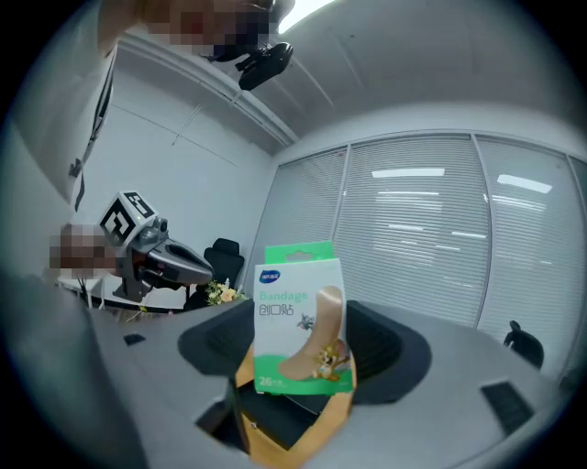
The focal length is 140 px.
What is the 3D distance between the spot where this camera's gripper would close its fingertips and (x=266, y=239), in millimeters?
1548

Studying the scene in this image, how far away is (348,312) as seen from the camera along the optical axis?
8.6 cm

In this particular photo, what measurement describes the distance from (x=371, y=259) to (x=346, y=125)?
4.510 ft

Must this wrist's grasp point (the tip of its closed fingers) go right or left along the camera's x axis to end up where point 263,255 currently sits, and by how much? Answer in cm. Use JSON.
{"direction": "left", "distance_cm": 36.0}

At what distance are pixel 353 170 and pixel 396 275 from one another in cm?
86.5

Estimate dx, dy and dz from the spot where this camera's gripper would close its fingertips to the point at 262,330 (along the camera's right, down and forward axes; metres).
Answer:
(-0.017, 0.020, -0.017)

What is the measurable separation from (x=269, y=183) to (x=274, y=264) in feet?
6.44

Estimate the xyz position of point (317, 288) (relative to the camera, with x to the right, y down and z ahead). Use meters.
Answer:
(0.017, 0.041, 0.098)

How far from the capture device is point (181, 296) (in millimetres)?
1263

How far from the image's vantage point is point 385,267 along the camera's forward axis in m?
0.75

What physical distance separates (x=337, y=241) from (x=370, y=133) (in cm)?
102.9

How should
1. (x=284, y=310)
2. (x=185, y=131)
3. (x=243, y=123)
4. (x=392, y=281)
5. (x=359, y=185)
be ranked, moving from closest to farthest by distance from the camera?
(x=284, y=310)
(x=392, y=281)
(x=359, y=185)
(x=185, y=131)
(x=243, y=123)

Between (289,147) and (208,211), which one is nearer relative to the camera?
(208,211)

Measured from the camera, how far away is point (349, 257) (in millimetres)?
928

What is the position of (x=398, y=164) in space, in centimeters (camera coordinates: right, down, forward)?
(74.9, -49.7, 81.1)

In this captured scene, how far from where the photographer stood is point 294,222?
4.496 feet

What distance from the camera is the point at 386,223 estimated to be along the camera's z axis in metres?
0.81

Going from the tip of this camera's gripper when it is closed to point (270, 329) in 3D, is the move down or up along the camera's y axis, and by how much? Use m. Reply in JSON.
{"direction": "down", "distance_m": 0.019}

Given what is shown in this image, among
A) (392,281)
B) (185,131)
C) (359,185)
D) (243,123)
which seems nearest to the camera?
(392,281)

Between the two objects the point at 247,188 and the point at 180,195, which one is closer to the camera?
the point at 180,195

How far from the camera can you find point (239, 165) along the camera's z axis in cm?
171.8

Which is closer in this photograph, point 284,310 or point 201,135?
point 284,310

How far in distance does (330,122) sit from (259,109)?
858 mm

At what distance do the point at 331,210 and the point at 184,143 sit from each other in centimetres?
183.1

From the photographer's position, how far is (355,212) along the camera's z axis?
97.8 centimetres

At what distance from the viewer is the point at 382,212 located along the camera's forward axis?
84.0cm

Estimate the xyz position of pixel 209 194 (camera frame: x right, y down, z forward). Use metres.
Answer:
(-1.044, -0.465, 1.505)
